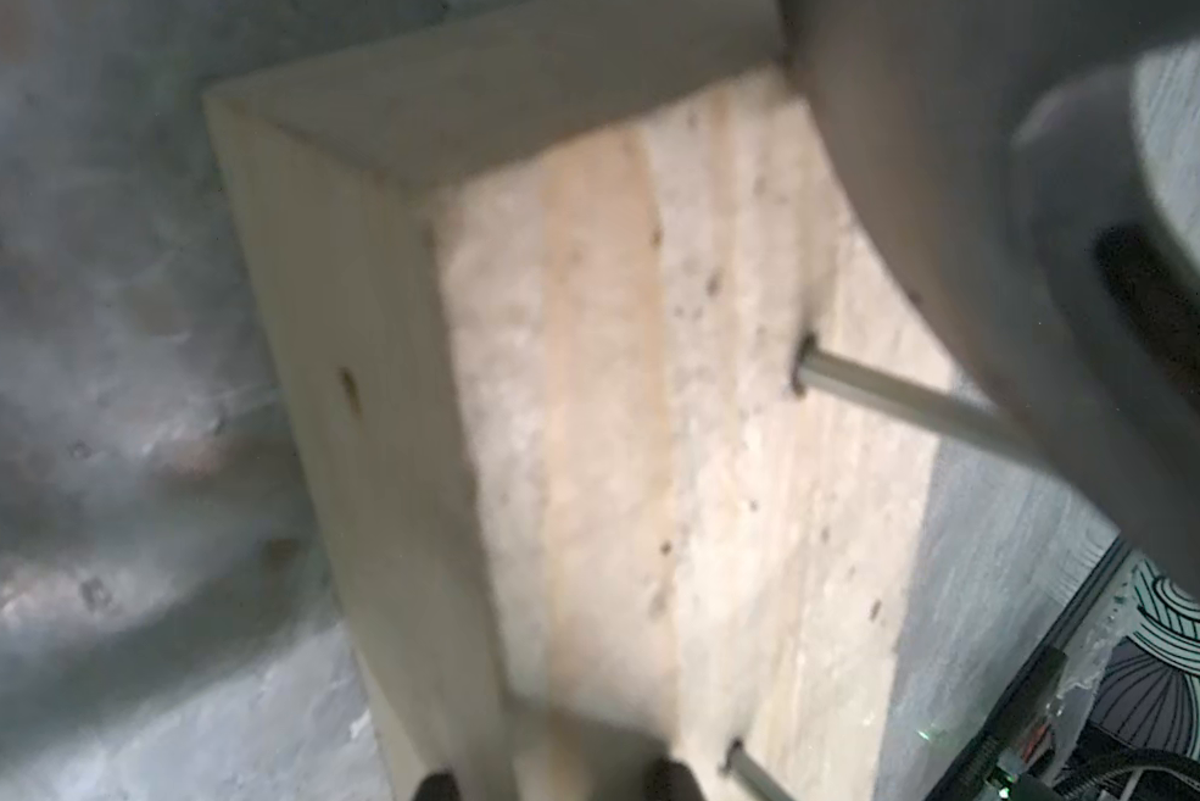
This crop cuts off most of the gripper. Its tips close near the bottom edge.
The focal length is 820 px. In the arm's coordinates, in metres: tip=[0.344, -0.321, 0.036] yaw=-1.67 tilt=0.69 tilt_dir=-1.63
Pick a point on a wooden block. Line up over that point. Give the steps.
Wooden block: pixel (552, 235)
Spot straight below the gripper: (548, 794)
Error right in the image ≈ -0.007 m
Error up in the image ≈ 0.069 m
Image right, in the arm's axes = (cos(yaw), sin(yaw)) = (cos(-1.67), sin(-1.67)) = (-0.099, -0.995)
Image up, in the arm's axes = (-sin(yaw), cos(yaw)) = (0.995, -0.099)
Move = error right · image right + error up · image up = -0.007 · (-0.099, -0.995) + 0.069 · (0.995, -0.099) = (0.069, 0.000) m
New position = tip + move = (0.344, -0.321) + (0.069, 0.000) = (0.413, -0.321) m
Length of the move = √(0.069² + 0.000²) = 0.069 m
Lined up before the move (within 0.02 m)? 0.069 ≥ 0.02, so no
